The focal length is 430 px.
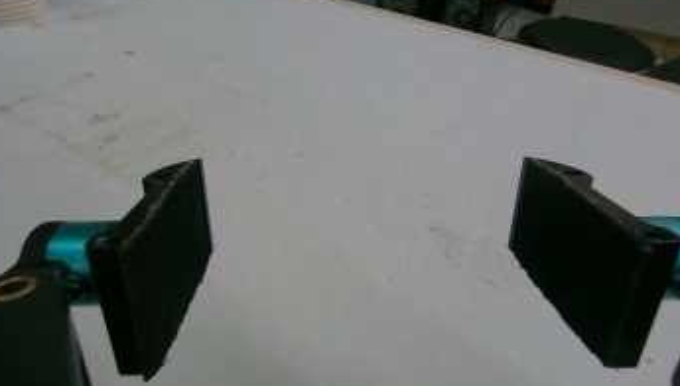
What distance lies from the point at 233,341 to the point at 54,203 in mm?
139

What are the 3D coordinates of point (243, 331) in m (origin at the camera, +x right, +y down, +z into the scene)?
(-0.041, 0.059, 0.179)

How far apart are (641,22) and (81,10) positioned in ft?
5.960

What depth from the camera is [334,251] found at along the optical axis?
21.7 cm

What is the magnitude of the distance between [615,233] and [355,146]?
217mm

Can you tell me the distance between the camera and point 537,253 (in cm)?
10.4

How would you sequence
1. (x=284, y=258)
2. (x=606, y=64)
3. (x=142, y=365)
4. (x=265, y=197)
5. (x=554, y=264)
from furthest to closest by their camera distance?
1. (x=606, y=64)
2. (x=265, y=197)
3. (x=284, y=258)
4. (x=554, y=264)
5. (x=142, y=365)

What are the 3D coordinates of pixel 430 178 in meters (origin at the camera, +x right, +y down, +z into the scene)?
(0.056, -0.009, 0.267)

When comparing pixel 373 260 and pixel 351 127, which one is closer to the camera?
pixel 373 260

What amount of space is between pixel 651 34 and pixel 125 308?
83.08 inches

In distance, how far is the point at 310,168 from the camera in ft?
0.881

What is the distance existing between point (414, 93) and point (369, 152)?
95 mm

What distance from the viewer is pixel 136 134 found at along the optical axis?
0.286 metres

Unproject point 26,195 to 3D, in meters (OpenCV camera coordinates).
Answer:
(-0.177, 0.002, 0.235)

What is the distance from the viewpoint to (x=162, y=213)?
84 mm

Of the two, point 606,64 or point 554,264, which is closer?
point 554,264

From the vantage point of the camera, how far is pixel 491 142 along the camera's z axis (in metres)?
0.302

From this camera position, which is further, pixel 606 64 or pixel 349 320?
pixel 606 64

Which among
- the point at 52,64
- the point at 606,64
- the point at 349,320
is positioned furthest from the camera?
the point at 606,64

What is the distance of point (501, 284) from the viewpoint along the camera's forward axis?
20.7cm

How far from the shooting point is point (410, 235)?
0.749 feet

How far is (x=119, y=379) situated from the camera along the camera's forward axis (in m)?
0.160

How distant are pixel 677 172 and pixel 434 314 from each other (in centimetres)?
21.4
